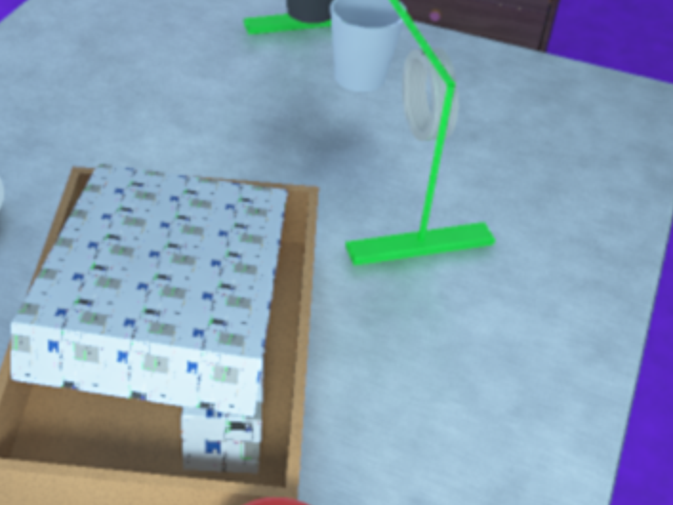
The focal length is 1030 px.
How far off is the point at [260, 187] from whoever took this picture? Use centimetres. A rough figure will do.
=> 102 cm
Which has more distance from the camera: the point at [273, 427] or the point at [166, 378]?
=> the point at [273, 427]
Please estimate how far the box near [155, 292] lies from the point at [166, 378]. Use centimetres. A rough figure will do.
=> 8 cm
which of the point at [386, 395] and the box near [155, 292] does the camera see from farther away
=> the point at [386, 395]
Distance from camera: which is greater, the point at [31, 471] or the point at [605, 441]?
=> the point at [605, 441]
So how far away from us is the point at [138, 406] in this picture? Use centimetres. A rough figure will do.
=> 93 cm
Tell me the distance between the point at [605, 441] and the point at [31, 471]. Use centimetres. A rough figure will do.
=> 51 cm
